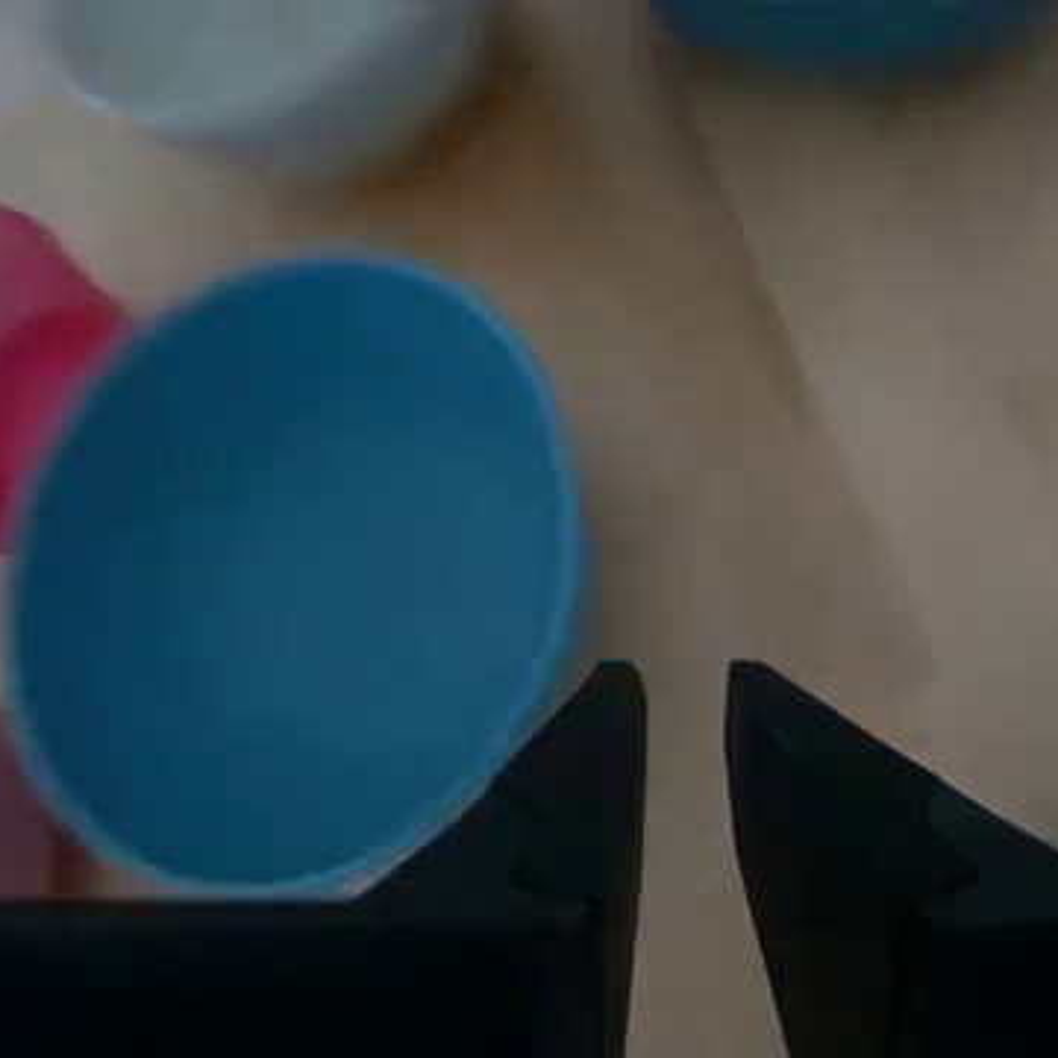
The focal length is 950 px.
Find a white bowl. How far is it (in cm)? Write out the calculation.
Pixel: (298, 86)
Edge pixels: (80, 92), (459, 92)
Size in pixels = 459 - 80 = 379 px
Actual size ≈ 11.0 cm
Depth = focal length * actual size / size in pixels = 950 * 11.0 / 379 = 27.6 cm
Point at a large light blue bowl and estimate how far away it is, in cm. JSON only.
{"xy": [298, 586], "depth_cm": 27.7}
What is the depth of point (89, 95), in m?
0.272
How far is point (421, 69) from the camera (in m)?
0.265
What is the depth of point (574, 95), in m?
0.311
